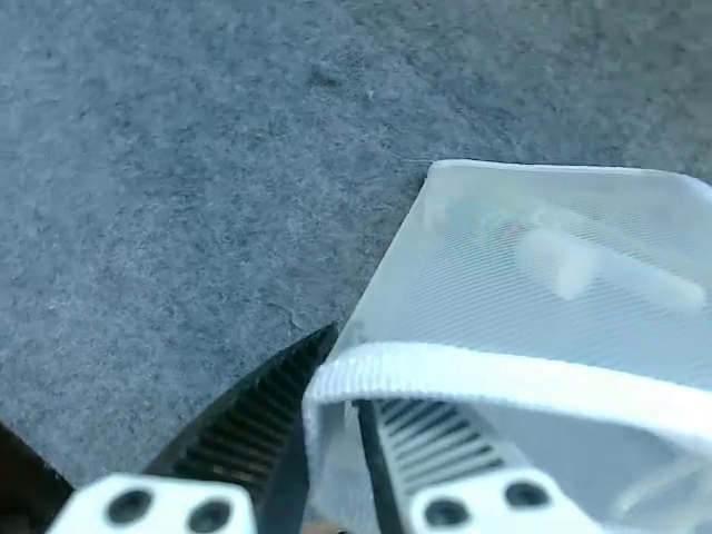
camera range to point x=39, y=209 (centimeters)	28.8
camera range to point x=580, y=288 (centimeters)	25.0
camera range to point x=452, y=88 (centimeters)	28.7
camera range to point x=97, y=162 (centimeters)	28.9
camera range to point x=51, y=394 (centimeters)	28.2
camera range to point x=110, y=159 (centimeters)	28.9
